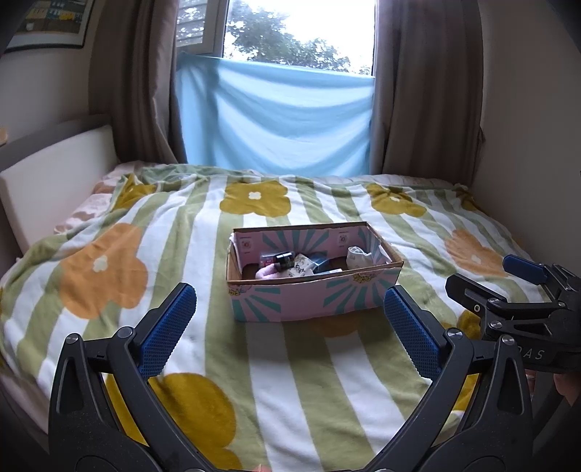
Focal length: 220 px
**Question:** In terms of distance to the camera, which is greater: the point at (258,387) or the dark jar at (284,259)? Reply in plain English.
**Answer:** Comparing how far the point at (258,387) and the dark jar at (284,259) are from the camera, the farther is the dark jar at (284,259).

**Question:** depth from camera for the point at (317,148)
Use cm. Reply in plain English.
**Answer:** The camera sees the point at (317,148) at a depth of 122.3 cm.

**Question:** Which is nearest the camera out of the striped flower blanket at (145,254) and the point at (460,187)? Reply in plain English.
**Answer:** Of the striped flower blanket at (145,254) and the point at (460,187), nearest the camera position is the striped flower blanket at (145,254).

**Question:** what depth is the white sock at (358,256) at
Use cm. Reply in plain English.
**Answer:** The depth of the white sock at (358,256) is 47.0 cm.

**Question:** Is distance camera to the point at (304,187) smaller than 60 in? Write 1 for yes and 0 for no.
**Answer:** 1

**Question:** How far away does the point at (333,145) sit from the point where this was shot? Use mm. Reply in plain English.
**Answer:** The point at (333,145) has a depth from the camera of 1218 mm.

